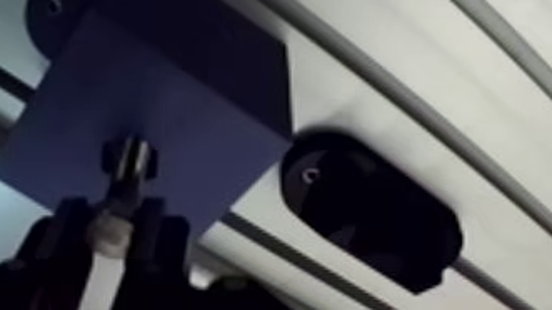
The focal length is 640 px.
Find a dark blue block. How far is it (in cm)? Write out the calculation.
Pixel: (167, 74)
Edges: (59, 56), (254, 181)
Size in the image = √((254 − 59)² + (181 − 56)²) = 232 px
Physical size ≈ 7.3 cm
Depth = focal length × physical size / size in the image = 640 × 7.3 / 232 = 20.1 cm
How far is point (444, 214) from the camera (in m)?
0.29
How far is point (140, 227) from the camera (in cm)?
15.9
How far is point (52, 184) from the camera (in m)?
0.21
